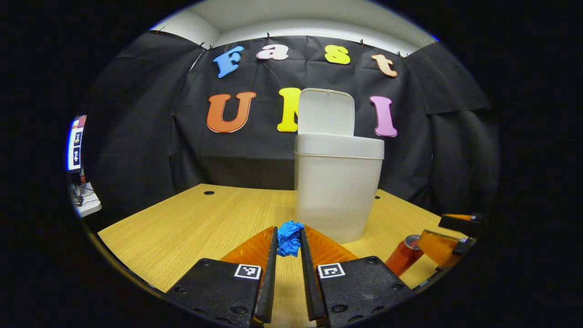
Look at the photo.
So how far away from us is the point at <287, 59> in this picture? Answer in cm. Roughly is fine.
66 centimetres
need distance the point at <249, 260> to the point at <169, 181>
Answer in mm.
887 millimetres
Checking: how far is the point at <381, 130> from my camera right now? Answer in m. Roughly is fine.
0.69 metres
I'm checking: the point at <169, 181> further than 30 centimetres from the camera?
yep
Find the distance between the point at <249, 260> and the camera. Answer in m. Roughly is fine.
0.08 metres
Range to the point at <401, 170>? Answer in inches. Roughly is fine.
26 inches
